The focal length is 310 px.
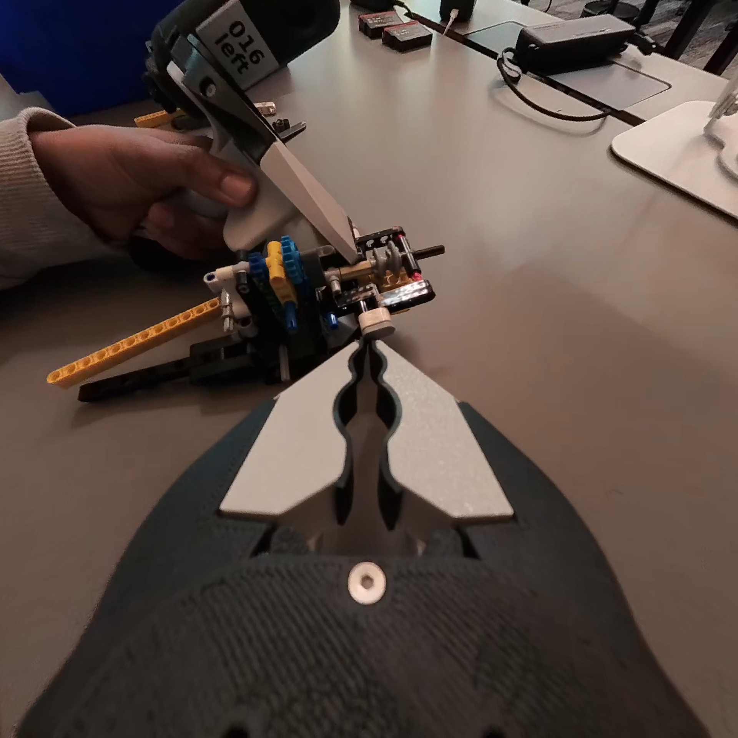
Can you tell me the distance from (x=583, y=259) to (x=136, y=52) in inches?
18.82

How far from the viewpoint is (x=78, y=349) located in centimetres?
19.8

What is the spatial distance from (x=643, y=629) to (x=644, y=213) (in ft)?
0.946

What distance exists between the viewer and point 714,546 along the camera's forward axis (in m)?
0.143

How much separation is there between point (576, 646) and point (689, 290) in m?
0.275

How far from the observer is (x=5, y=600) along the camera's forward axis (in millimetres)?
137

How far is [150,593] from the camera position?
0.170 feet

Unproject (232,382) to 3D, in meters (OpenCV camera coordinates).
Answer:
(-0.081, 0.008, 0.185)

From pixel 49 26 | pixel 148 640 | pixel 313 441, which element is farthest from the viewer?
pixel 49 26

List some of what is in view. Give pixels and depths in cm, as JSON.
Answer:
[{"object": "light grey round knob", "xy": [375, 319], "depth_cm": 14.3}, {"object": "grey table", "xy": [519, 319], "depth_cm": 20.6}, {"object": "partly built lego model", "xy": [303, 287], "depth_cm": 14.7}, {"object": "long yellow beam", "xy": [132, 345], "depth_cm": 17.3}]

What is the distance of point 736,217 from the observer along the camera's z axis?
0.801 feet

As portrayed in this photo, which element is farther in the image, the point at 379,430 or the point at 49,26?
the point at 49,26

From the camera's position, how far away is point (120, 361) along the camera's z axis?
0.176 meters

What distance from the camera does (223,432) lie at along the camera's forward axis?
172 millimetres

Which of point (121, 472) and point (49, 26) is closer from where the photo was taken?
point (121, 472)

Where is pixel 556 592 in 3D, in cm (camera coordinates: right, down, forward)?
(3.2, 3.8, 5.2)

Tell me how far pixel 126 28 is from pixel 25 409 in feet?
1.251

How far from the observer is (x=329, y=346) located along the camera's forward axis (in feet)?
0.573
